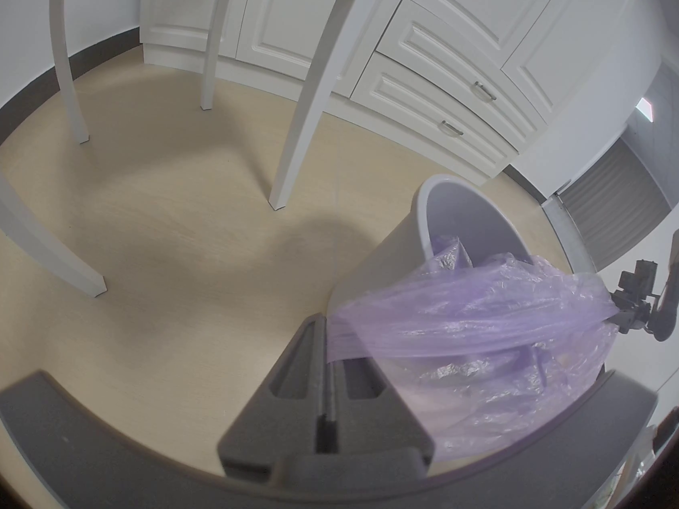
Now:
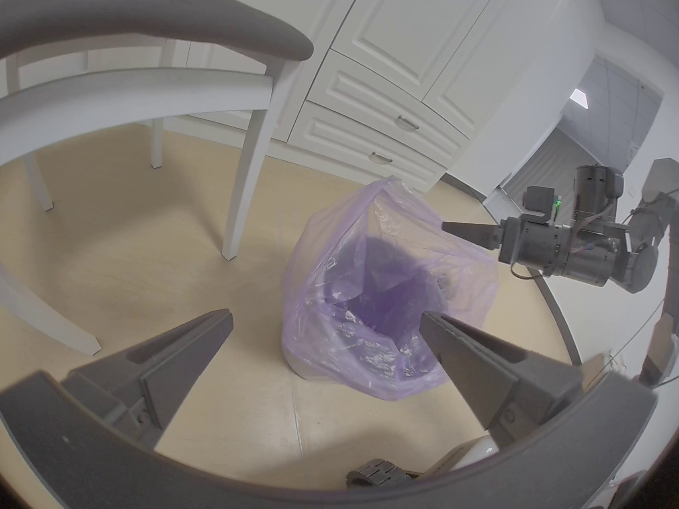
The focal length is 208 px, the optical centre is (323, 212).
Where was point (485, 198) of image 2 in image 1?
[544, 200]
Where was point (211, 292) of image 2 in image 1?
[249, 243]
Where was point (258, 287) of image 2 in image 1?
[307, 246]
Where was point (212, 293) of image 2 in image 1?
[251, 243]
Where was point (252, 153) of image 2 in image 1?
[329, 54]
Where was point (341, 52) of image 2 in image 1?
[417, 2]
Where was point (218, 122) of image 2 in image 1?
[276, 71]
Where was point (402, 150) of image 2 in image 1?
[475, 122]
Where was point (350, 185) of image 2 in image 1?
[414, 155]
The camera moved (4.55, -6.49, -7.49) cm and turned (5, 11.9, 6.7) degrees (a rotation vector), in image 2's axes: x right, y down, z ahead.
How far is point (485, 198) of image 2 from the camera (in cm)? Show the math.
In image 1: (544, 200)
Lens distortion: too large to triangulate
Depth ≈ 213.5 cm
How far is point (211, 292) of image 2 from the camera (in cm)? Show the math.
In image 1: (249, 243)
Lens distortion: too large to triangulate
Depth ≈ 37.0 cm
